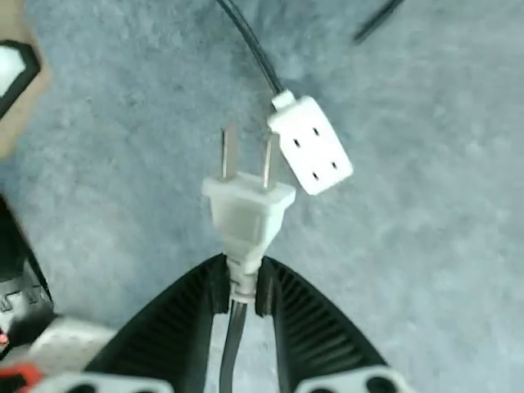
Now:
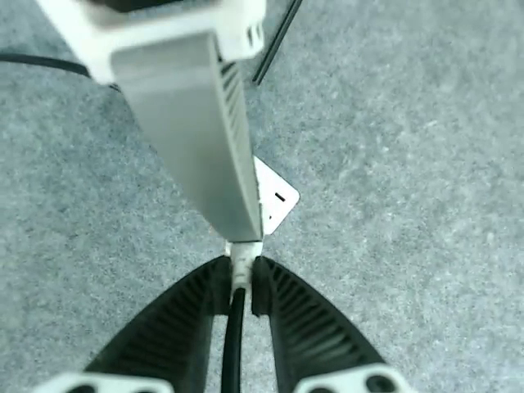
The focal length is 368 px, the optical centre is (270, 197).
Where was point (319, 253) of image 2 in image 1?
[346, 224]
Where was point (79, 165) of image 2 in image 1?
[158, 69]
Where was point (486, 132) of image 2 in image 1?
out of view
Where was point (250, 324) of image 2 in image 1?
hidden
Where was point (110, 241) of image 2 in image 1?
[167, 150]
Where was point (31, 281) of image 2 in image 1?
[88, 161]
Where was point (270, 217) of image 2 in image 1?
[316, 179]
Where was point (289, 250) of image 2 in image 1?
[321, 212]
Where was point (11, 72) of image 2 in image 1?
out of view
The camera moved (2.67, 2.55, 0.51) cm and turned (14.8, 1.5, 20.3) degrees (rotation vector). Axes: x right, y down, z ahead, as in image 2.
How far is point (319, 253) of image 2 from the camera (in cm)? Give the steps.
Match in image 1: (346, 224)
Lens distortion: small
Corrected for the turn = (346, 224) rotated by (-14.8, -1.5, -20.3) degrees = (361, 293)
Shift in x = 361 − 319 = 42 px
Pixels from centre = 361 − 270 = 91 px
Depth = (focal length × move right − pixels from centre × move ahead) ÷ shift = (368 × 2.67 − 91 × 0.51) ÷ 42 = (982.56 − 46.41) ÷ 42 = 936.15 ÷ 42 = 22.3 cm
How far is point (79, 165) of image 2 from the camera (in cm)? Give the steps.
Match in image 1: (158, 69)
Lens distortion: small
Corrected for the turn = (158, 69) rotated by (-14.8, -1.5, -20.3) degrees = (132, 212)
Shift in x = 132 − 79 = 53 px
Pixels from centre = 132 − 270 = -138 px
Depth = (focal length × move right − pixels from centre × move ahead) ÷ shift = (368 × 2.67 − (-138) × 0.51) ÷ 53 = (982.56 − (-70.38)) ÷ 53 = 1052.94 ÷ 53 = 19.9 cm
